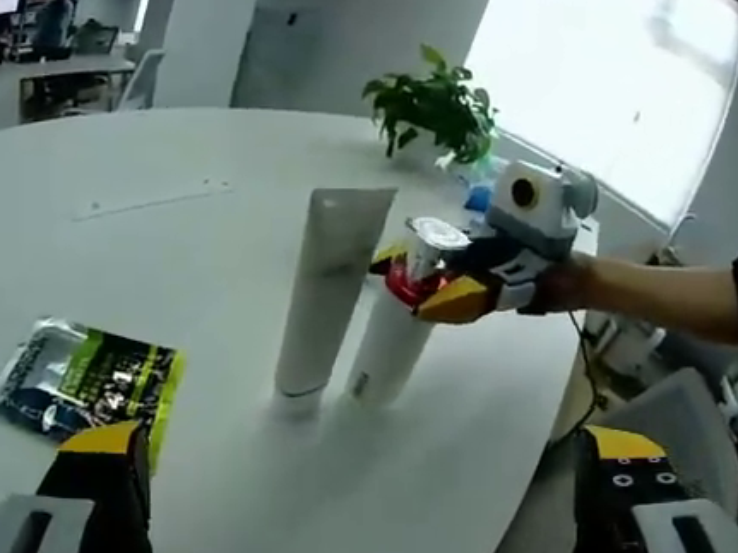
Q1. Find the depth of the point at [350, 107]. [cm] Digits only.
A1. 274.7

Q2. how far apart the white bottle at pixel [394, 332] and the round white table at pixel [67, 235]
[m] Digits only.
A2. 0.408

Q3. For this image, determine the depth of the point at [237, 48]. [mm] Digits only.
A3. 2439

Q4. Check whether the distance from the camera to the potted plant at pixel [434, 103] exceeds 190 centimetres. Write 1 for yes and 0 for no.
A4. 0

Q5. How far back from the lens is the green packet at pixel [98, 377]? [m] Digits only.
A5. 0.220

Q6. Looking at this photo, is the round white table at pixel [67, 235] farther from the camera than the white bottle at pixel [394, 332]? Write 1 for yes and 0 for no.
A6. 1

